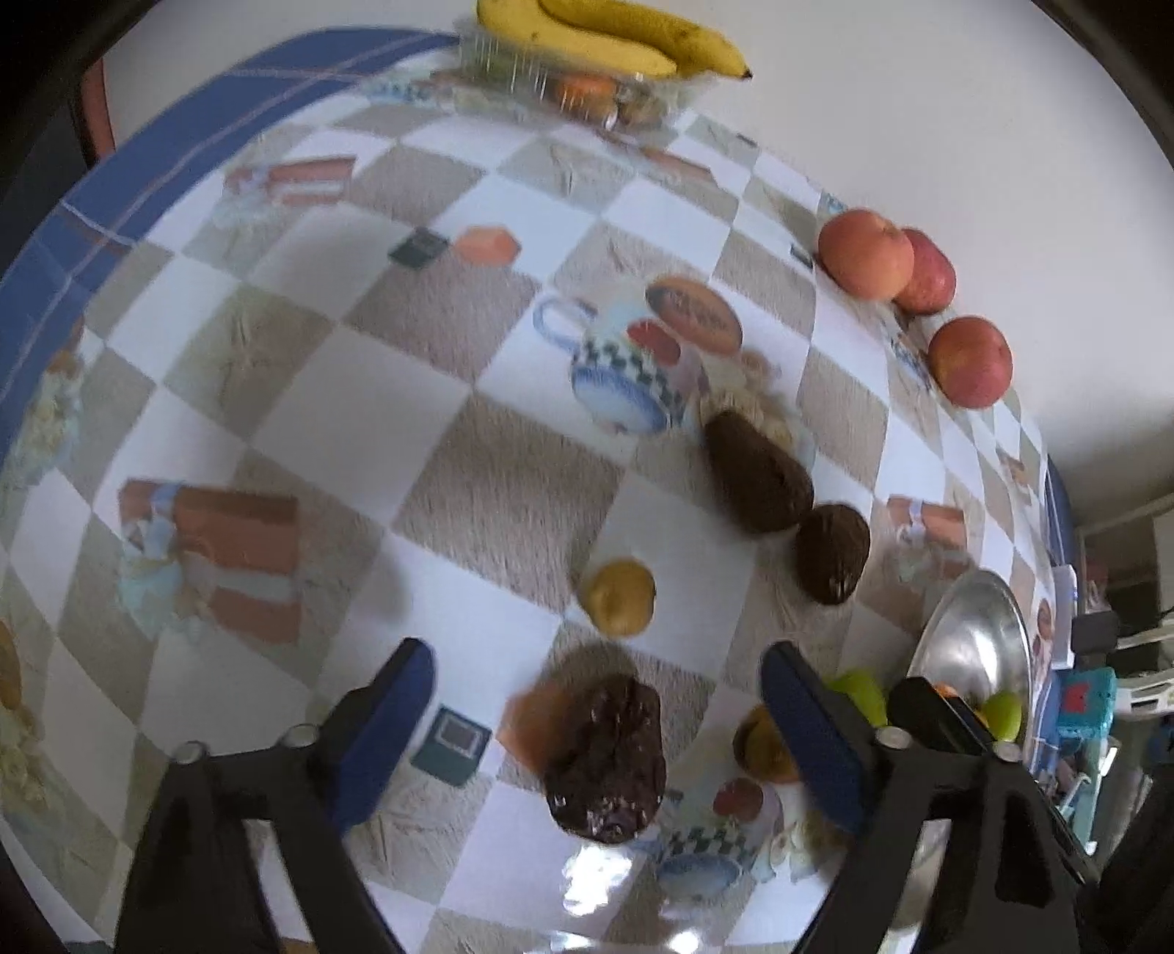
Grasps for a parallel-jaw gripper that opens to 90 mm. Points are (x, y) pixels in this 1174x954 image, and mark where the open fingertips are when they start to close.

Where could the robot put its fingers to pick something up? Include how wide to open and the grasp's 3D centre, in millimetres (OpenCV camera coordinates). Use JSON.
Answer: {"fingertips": [[548, 602], [672, 596]], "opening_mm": 44, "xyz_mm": [6, 28, 148]}

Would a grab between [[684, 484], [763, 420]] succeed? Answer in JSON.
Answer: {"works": true}

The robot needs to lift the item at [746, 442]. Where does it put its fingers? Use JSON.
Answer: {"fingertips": [[679, 512], [805, 451]]}

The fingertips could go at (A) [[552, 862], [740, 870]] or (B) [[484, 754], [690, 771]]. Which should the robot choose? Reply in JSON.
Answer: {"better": "B", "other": "misses"}

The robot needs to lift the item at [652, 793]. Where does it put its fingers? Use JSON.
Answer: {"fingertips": [[523, 719], [668, 776]]}

